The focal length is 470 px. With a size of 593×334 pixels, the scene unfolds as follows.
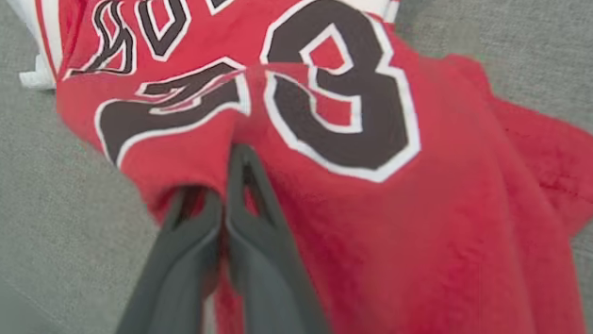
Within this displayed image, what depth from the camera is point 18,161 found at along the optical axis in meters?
0.291

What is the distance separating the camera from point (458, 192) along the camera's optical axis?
0.146m

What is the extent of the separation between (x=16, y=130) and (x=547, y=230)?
0.305 meters

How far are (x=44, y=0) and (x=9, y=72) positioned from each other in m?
0.109

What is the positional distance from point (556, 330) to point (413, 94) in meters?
0.087

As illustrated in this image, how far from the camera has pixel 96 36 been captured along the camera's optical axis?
225 millimetres

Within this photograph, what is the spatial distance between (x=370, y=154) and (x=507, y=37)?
10.8 cm

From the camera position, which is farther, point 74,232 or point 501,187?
point 74,232

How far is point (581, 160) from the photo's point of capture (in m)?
0.180

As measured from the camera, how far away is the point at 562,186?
18.0cm

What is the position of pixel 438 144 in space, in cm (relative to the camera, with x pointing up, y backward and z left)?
(0.7, -14.7, -4.1)

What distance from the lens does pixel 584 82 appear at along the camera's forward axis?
0.195 m

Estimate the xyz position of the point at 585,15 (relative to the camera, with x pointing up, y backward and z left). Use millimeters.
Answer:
(61, -200, -114)

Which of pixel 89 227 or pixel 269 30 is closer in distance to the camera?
pixel 269 30

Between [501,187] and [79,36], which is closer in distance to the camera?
[501,187]

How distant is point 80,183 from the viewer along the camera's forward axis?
26.7 centimetres

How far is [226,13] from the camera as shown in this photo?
0.190 metres

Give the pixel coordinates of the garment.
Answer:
[282, 93]
